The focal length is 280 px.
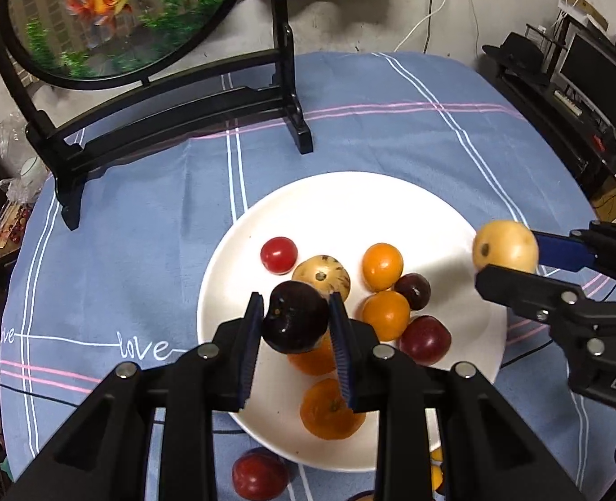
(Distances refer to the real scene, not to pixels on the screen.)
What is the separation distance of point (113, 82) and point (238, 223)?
0.232 meters

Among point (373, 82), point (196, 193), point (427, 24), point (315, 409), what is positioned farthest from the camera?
point (427, 24)

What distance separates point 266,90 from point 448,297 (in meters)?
0.314

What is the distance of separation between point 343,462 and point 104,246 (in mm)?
317

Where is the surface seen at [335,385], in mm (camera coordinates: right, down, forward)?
(19, 90, 168)

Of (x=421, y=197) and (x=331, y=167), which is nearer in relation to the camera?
(x=421, y=197)

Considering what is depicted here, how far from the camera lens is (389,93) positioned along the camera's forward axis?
0.361 m

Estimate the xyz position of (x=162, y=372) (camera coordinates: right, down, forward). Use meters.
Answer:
(-0.045, 0.039, 0.072)

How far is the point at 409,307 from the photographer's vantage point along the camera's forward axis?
0.198m

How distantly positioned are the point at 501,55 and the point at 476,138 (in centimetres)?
91.5

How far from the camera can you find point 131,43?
186mm

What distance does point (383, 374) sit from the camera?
0.244 feet

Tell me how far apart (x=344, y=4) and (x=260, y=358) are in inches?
40.72

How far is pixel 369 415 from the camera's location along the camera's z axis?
0.182 meters

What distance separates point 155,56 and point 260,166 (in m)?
0.187

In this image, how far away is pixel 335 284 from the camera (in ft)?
0.665

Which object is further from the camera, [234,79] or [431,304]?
[234,79]

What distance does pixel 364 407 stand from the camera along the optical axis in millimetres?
70

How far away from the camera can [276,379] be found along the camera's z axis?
197mm

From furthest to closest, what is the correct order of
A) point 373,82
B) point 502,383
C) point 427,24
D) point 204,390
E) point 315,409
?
point 427,24
point 373,82
point 502,383
point 315,409
point 204,390

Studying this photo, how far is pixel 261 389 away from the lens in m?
0.190

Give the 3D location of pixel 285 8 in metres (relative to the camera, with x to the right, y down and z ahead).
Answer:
(-0.021, -0.262, 0.214)

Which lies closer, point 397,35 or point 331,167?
point 331,167
